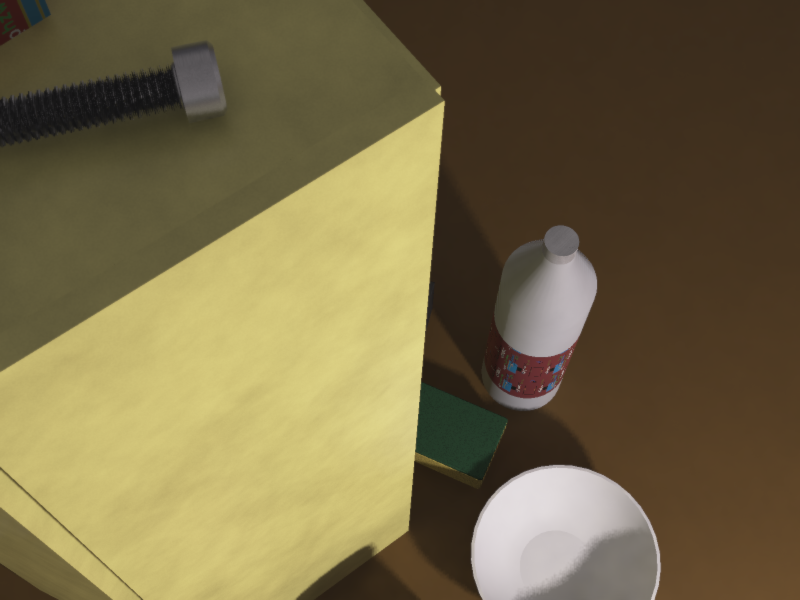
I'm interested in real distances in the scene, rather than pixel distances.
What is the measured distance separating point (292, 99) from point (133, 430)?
0.178 m

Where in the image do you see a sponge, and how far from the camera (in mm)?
(456,436), 1160 mm

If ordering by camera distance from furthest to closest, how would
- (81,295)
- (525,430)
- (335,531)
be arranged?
(525,430), (335,531), (81,295)

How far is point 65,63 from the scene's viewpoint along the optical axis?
0.474 meters

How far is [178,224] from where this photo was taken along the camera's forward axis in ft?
1.449

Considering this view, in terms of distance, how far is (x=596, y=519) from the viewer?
1148mm

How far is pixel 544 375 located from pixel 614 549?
194 mm

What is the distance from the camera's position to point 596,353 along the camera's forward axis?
49.01 inches

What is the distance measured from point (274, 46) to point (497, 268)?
0.830 meters

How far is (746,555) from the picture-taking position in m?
1.151

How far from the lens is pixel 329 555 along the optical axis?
101.1 centimetres

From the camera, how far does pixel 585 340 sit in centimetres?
125.2

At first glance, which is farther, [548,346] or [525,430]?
[525,430]

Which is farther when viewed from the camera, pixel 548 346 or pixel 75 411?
pixel 548 346

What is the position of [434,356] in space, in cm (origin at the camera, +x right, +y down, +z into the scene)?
(3.9, 6.3, 124.1)

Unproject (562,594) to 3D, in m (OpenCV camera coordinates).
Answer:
(0.165, 0.299, 1.127)

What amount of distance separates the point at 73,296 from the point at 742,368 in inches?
37.85

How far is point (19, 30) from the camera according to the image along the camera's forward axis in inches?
18.81

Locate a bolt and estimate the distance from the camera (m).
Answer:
[119, 98], 0.441 m
